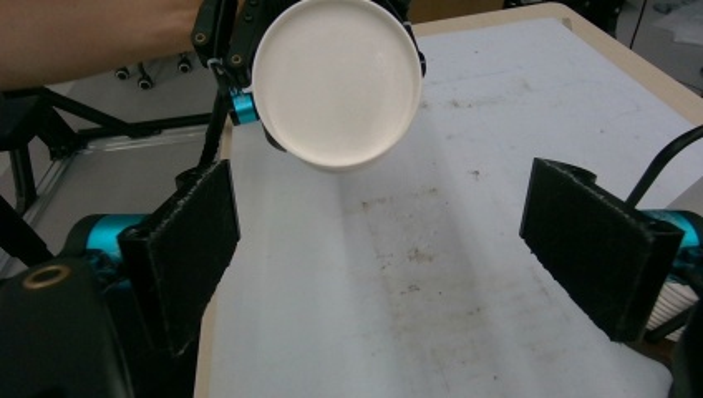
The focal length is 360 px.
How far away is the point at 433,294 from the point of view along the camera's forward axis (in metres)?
0.286

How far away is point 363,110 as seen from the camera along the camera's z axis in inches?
4.71

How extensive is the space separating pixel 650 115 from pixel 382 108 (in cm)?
43.3

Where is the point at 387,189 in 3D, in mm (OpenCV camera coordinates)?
(36, -9, 364)

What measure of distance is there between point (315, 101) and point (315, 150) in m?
0.016

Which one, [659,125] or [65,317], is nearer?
[65,317]

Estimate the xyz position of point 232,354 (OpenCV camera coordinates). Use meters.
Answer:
(-0.089, 0.117, 0.270)

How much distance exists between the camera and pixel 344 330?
274 mm

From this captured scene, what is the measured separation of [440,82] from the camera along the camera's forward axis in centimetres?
48.2

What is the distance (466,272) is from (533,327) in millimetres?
61

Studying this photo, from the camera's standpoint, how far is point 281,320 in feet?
0.931

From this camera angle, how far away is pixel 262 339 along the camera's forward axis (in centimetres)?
27.6

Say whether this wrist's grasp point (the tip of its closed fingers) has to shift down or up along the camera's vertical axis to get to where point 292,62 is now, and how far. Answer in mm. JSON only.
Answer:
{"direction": "up", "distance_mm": 51}

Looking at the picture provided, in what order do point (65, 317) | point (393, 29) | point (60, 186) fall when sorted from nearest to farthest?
point (65, 317)
point (393, 29)
point (60, 186)

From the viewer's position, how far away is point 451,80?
48.1cm

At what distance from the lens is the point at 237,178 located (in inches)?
15.59

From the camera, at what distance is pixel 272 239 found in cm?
33.7

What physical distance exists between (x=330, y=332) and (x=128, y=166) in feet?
4.916

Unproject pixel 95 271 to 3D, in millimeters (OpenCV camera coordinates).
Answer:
(-46, 13, 65)

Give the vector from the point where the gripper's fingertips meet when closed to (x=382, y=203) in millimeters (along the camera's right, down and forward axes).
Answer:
(22, -2, 241)

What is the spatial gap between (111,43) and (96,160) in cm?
151.9

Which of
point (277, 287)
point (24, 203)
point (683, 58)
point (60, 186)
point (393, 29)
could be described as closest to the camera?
point (393, 29)

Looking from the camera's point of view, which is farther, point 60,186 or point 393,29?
point 60,186

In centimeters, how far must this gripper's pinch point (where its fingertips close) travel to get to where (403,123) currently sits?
3.3

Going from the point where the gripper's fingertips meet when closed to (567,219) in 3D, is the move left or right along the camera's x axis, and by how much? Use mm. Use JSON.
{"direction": "right", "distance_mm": 44}

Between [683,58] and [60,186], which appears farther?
[683,58]

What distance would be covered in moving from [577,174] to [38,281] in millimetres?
113
